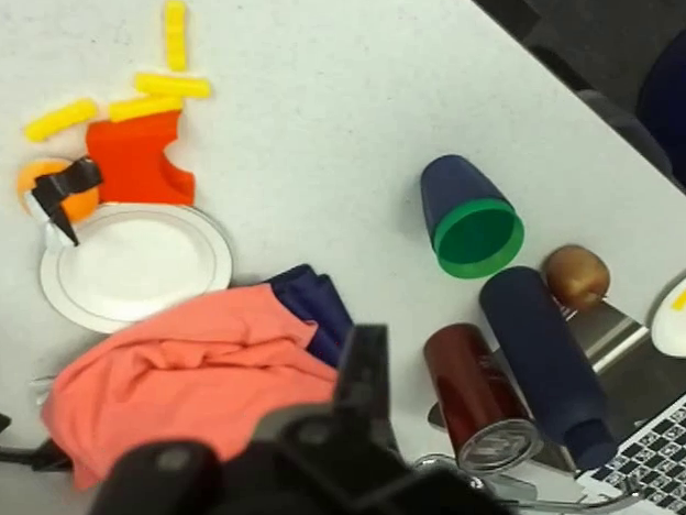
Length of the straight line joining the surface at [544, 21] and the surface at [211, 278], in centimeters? The direct distance between the surface at [544, 21] and the surface at [211, 278] works out to 109.5 centimetres.
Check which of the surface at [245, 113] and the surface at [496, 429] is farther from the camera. Seen from the camera, of the surface at [245, 113] and the surface at [496, 429] the further one is the surface at [496, 429].
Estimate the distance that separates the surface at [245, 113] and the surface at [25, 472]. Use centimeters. The surface at [25, 472] lies at a distance from the surface at [245, 113] of about 44.7 centimetres.
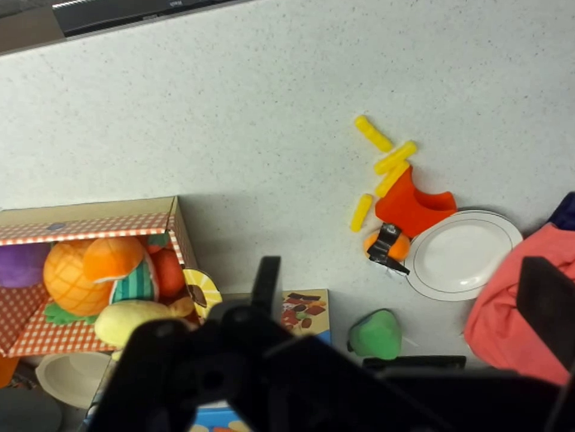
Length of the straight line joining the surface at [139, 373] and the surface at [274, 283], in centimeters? The direct distance between the surface at [139, 373] and the surface at [274, 283] works out to 4.9 centimetres.
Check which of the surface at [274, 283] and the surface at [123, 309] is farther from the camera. Seen from the camera, of the surface at [274, 283] and the surface at [123, 309] the further one is the surface at [123, 309].
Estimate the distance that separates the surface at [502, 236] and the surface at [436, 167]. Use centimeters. The surface at [436, 167] lies at a distance from the surface at [502, 236] of about 13.7 centimetres.
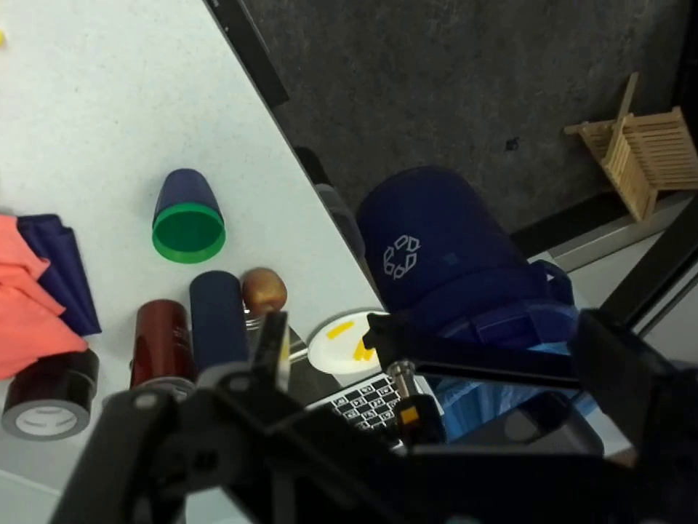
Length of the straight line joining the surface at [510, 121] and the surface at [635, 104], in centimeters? The direct distance between the surface at [510, 121] and the surface at [635, 104] works out to 43.3 centimetres.
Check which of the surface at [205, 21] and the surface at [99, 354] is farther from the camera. Seen from the camera, of the surface at [205, 21] and the surface at [99, 354] the further one is the surface at [99, 354].
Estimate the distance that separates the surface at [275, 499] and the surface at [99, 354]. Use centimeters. The surface at [99, 354] lies at a distance from the surface at [275, 499] of about 79.3 centimetres.
